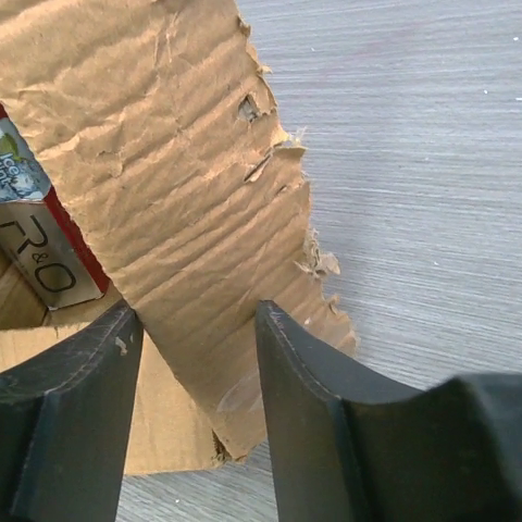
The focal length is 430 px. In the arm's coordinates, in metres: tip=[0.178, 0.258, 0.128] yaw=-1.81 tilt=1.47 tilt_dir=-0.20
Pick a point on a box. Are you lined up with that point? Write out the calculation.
Box: pixel (143, 106)
Spot straight below the gripper: (198, 311)
Error right in the picture ≈ 0.011 m (measured in the arm's xy plane; from this camera angle, the point appears left of the landing spot)
Error up in the picture ≈ 0.025 m
Picture right, in the arm's axes = (cos(yaw), sin(yaw)) = (cos(-1.81), sin(-1.81)) = (-0.237, -0.972)
Picture up, in the arm's axes = (-sin(yaw), cos(yaw)) = (0.972, -0.237)
Move = error right × picture right + error up × picture up = 0.011 × (-0.237, -0.972) + 0.025 × (0.972, -0.237) = (0.022, -0.017) m
Goal = tip + move = (0.178, 0.258) + (0.022, -0.017) = (0.200, 0.241) m
Length of the move = √(0.022² + (-0.017)²) = 0.028 m
Lined up (within 0.02 m)? 0.028 ≥ 0.02, so no
